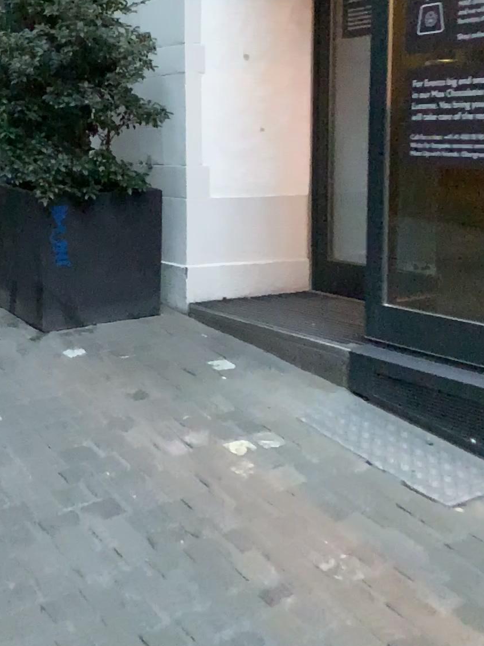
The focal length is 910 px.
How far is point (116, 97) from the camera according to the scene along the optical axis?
379cm

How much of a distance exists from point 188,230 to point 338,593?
2359 mm

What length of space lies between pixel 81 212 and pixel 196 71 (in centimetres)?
87

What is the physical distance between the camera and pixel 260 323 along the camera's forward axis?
154 inches

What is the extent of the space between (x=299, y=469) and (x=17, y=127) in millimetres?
2031

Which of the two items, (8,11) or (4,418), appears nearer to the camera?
(4,418)

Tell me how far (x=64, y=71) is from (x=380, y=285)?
5.44 feet

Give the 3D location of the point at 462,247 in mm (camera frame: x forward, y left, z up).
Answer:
(3036, -724, 253)

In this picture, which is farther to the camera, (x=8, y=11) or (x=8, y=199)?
(x=8, y=199)

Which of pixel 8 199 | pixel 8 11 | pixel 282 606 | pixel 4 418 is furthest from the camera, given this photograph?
pixel 8 199

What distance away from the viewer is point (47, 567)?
2.22 m

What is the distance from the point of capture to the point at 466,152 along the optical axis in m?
2.89

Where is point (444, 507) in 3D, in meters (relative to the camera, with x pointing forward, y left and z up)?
(2.58, -0.55, -0.50)

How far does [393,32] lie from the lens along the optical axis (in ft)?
10.2

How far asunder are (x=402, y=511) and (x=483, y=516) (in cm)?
21

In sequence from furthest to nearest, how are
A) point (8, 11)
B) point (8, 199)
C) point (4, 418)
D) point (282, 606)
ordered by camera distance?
point (8, 199)
point (8, 11)
point (4, 418)
point (282, 606)

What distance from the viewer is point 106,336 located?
389cm

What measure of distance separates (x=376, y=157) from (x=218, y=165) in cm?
123

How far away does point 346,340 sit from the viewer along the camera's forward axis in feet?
11.6

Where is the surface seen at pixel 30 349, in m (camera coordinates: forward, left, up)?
(3.69, 0.87, -0.11)

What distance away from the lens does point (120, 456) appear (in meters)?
2.79

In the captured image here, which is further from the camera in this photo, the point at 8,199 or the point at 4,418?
the point at 8,199

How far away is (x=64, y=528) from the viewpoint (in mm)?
2382
